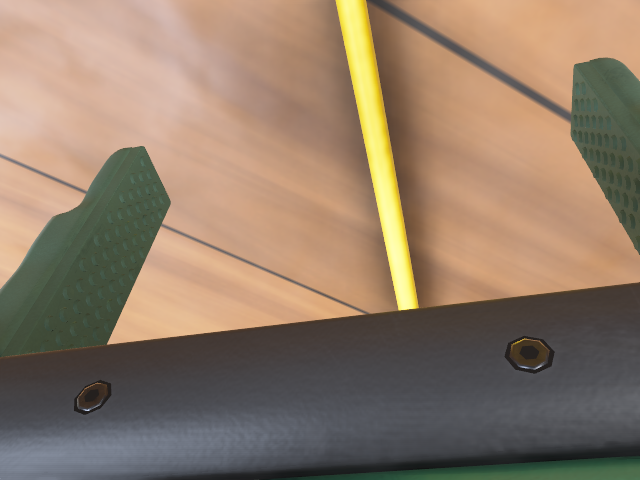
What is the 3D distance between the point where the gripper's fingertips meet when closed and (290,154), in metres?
0.063

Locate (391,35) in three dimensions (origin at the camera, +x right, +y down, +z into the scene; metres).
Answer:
(0.023, -0.065, 0.180)

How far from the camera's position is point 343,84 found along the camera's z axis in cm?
19.2

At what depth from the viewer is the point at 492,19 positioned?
6.91 inches

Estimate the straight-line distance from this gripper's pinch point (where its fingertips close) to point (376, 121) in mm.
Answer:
34

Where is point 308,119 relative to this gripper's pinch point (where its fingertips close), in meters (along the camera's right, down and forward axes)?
(-0.012, -0.016, 0.051)

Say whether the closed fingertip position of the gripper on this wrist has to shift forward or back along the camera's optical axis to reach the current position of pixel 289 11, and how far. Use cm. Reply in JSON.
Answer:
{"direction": "forward", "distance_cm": 2.7}

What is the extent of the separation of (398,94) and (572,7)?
0.058 meters

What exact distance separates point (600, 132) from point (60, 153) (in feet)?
0.610

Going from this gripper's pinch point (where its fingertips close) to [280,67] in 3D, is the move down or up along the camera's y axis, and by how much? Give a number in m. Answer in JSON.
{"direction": "up", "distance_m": 0.031}

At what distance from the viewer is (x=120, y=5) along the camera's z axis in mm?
179

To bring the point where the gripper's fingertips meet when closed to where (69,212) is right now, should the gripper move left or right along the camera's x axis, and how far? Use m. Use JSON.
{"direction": "left", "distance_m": 0.067}

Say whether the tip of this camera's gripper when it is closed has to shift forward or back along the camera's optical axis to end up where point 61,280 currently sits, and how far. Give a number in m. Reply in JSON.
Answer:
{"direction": "back", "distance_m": 0.037}

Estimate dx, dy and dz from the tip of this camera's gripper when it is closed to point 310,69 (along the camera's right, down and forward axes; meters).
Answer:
(-0.011, -0.031, 0.039)

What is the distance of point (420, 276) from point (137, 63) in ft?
0.461

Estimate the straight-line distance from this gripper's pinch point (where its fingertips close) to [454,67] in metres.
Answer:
0.059

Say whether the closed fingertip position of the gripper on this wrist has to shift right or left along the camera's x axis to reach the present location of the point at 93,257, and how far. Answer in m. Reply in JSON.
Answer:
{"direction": "left", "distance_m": 0.058}

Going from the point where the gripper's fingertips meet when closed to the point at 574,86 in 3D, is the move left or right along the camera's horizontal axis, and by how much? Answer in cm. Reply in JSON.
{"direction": "right", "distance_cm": 5.2}

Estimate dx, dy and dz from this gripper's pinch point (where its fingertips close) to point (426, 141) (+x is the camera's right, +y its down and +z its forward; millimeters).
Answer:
(30, -9, 53)

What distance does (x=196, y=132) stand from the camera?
0.207 m
